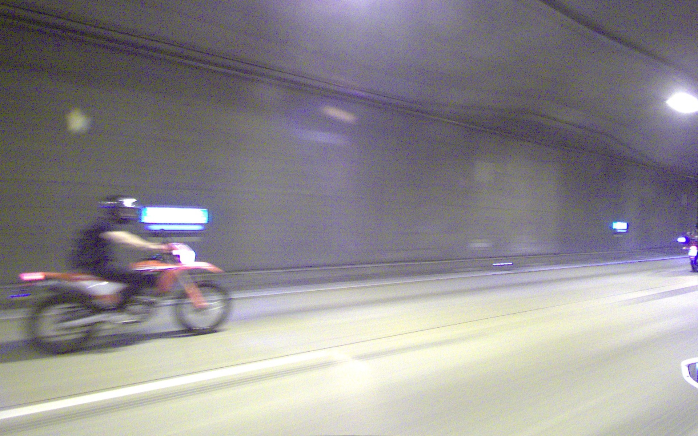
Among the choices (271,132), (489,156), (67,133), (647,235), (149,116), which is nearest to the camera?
(67,133)

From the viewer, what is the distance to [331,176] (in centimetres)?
993

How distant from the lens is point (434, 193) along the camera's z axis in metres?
12.0

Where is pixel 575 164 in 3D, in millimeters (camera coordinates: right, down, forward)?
(10316, -2493, 16496)

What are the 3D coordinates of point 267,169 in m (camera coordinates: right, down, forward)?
(-2.11, -1.23, 9.00)

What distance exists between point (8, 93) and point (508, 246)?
1498cm

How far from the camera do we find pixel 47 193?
6784mm

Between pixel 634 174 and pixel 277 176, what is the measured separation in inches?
816

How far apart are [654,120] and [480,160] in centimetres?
901

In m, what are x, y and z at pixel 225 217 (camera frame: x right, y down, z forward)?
(-2.99, -0.08, 8.51)

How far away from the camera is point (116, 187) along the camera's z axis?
7.34 meters

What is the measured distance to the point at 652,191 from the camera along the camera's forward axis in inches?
844

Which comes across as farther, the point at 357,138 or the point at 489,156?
the point at 489,156

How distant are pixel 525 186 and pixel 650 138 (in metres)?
8.59

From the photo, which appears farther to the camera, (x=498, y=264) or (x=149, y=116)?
(x=498, y=264)

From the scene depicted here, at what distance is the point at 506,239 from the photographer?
1418 cm

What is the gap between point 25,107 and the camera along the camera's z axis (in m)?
6.57

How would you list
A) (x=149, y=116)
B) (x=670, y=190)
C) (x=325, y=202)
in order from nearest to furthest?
1. (x=149, y=116)
2. (x=325, y=202)
3. (x=670, y=190)

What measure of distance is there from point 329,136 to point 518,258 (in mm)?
8514

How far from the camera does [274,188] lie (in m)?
9.07

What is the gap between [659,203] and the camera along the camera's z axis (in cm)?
2200

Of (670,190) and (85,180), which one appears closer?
(85,180)

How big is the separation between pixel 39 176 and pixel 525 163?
15226 millimetres
